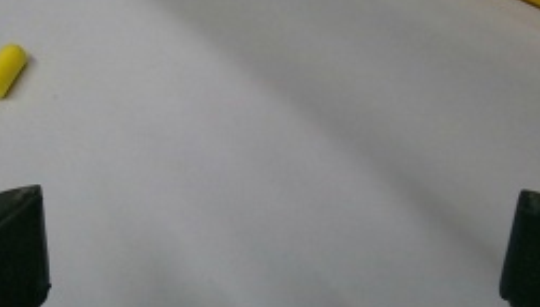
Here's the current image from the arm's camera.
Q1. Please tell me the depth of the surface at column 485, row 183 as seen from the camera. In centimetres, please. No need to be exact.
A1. 16 cm

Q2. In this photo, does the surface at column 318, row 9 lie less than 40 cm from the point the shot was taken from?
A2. yes

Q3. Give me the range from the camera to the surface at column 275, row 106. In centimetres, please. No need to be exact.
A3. 18 cm

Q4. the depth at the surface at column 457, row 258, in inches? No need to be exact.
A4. 6 in

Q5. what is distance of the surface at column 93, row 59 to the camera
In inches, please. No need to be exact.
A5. 8 in

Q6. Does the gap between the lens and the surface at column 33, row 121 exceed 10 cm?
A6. yes

